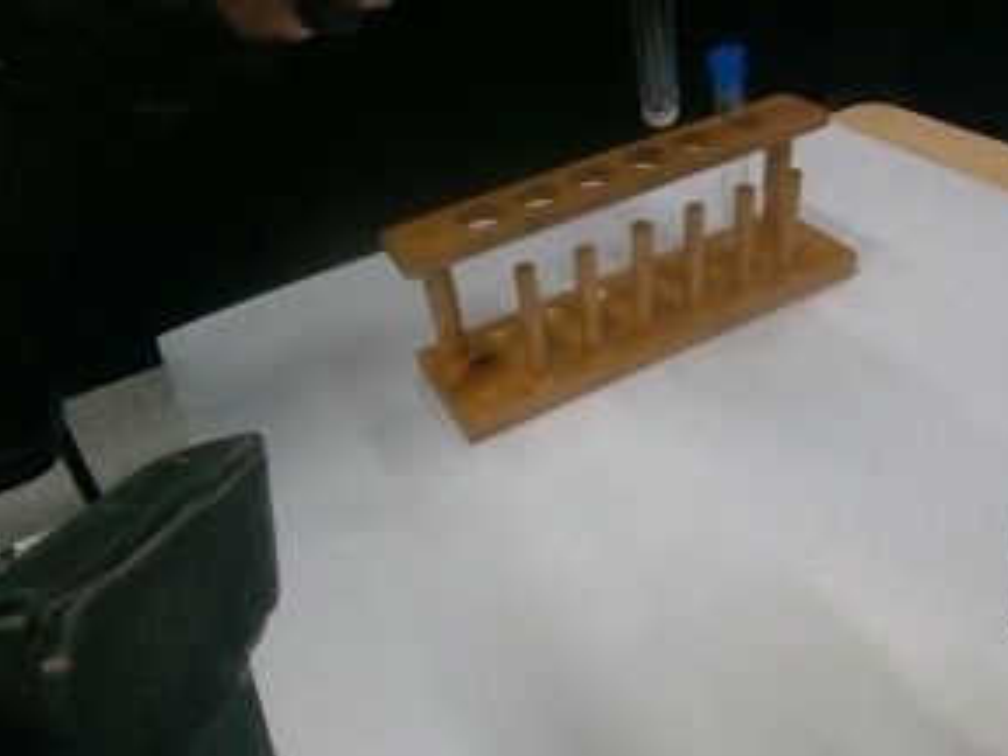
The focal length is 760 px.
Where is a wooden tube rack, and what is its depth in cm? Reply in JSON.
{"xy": [523, 362], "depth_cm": 38.1}
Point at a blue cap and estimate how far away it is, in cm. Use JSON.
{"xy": [729, 64], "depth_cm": 36.9}
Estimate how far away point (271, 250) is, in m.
1.173
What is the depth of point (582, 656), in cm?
27.2
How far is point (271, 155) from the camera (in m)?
1.087
